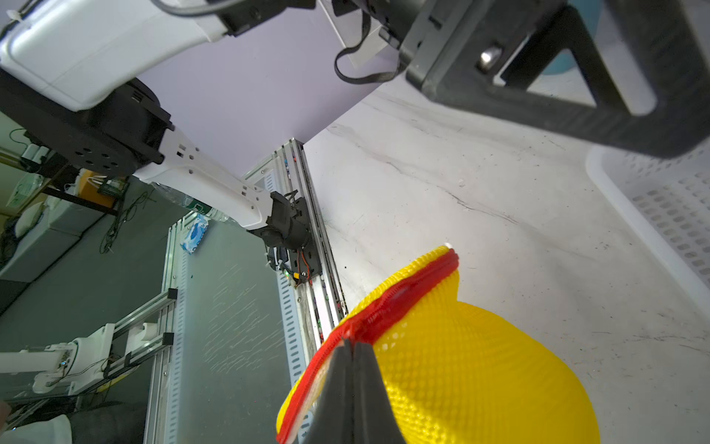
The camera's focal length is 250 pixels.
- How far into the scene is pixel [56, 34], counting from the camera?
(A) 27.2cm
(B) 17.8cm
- (B)
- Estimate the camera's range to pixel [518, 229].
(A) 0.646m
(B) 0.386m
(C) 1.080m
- (B)
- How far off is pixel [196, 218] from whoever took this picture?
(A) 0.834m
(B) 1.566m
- (A)
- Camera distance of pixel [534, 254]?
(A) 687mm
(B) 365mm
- (B)
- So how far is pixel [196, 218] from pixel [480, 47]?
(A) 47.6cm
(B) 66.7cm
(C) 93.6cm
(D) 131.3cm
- (C)
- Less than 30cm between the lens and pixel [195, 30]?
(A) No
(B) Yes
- (B)
